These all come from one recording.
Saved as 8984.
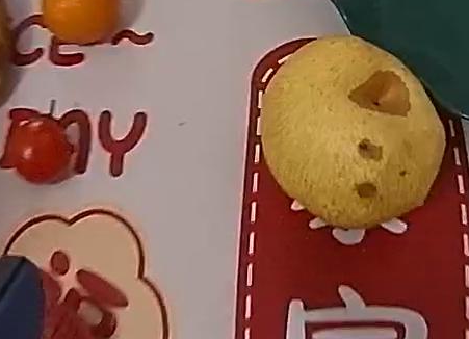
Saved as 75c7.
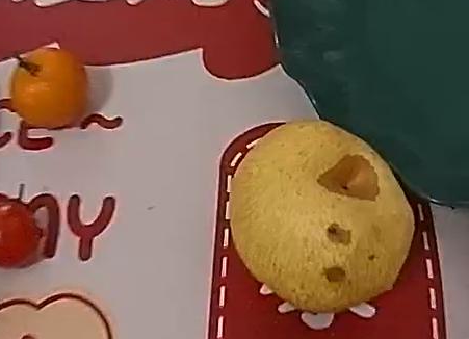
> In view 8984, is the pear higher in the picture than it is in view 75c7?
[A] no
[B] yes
[B] yes
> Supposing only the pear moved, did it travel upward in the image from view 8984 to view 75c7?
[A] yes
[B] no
[B] no
